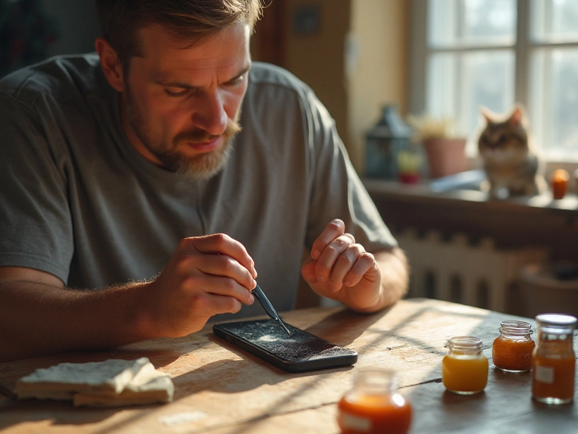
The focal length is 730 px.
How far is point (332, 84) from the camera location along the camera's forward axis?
3.33 meters

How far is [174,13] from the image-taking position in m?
1.42

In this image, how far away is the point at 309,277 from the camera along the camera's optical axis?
135cm

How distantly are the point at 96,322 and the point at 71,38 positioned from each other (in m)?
2.87

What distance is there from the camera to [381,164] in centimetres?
322

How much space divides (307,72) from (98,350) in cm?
241

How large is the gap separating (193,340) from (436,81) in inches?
91.3

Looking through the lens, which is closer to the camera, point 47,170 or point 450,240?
point 47,170

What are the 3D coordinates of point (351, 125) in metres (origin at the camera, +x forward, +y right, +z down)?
(3.27, 0.28, -0.41)

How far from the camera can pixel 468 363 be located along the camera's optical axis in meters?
1.03

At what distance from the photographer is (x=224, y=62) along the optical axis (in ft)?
4.84

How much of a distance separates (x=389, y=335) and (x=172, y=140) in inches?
24.4

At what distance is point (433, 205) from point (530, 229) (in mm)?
478

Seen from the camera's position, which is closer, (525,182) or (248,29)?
(248,29)

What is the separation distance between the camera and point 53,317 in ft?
4.14

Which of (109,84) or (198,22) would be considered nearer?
(198,22)

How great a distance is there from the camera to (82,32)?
12.4ft

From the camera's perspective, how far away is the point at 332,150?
190 centimetres

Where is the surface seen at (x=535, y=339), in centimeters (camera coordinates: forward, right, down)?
(131, 44, 22)

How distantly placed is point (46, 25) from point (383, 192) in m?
1.92

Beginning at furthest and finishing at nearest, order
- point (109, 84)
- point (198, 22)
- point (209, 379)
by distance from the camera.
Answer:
point (109, 84) > point (198, 22) > point (209, 379)

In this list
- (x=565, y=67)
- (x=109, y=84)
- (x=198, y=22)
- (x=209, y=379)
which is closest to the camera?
(x=209, y=379)

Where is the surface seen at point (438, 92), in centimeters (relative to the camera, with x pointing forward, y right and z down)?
(332, 68, -57)
